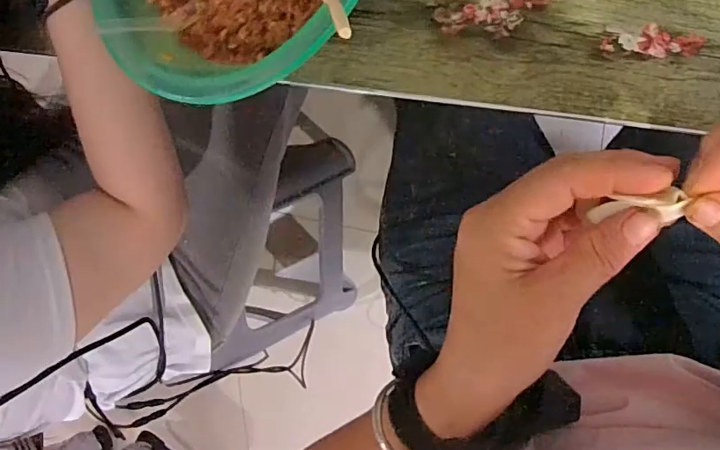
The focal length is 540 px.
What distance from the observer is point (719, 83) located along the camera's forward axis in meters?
0.260

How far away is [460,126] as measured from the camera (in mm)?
518

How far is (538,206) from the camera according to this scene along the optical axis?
205mm

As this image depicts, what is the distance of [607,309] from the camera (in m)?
0.353

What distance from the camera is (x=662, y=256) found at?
36.9 centimetres

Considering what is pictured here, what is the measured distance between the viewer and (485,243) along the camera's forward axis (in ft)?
0.696
